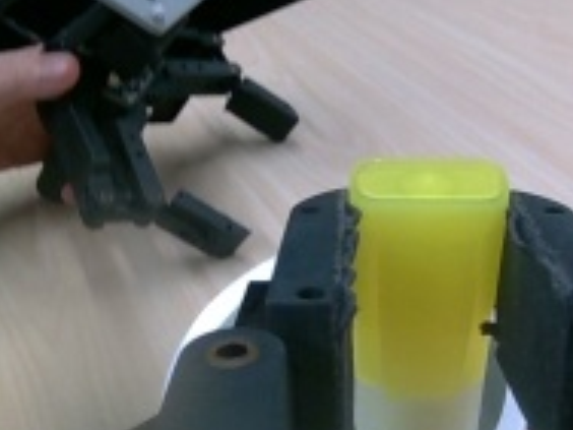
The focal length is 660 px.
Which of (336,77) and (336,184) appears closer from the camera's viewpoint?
(336,184)

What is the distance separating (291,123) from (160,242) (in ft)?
0.332

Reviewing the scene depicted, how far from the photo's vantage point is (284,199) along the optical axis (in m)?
0.361

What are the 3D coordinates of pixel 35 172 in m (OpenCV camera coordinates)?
(-0.159, -0.028, 0.447)

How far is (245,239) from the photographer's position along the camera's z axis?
34.4 centimetres

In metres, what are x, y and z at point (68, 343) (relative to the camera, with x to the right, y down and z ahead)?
(-0.099, 0.059, 0.321)

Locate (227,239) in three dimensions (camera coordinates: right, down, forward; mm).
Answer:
(-27, 11, 320)

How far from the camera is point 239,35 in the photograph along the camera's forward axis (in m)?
0.534

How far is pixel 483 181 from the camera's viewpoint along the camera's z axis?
0.094m

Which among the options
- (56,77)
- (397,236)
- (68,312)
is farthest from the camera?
(68,312)

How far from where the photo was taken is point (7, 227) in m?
0.407

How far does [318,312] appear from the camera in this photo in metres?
0.073

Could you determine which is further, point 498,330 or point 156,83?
point 156,83

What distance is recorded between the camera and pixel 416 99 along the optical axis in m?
0.404

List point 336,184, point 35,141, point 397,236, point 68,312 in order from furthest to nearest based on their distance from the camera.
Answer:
1. point 35,141
2. point 336,184
3. point 68,312
4. point 397,236

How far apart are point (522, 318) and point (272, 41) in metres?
0.454

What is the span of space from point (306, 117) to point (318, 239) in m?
0.338

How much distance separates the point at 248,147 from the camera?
16.11 inches

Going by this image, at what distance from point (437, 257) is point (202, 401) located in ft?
0.148

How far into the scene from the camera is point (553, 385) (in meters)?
0.074

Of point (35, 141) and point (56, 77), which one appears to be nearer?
point (56, 77)

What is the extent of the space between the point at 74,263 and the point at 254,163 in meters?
0.112

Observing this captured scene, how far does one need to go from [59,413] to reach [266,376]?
0.827ft
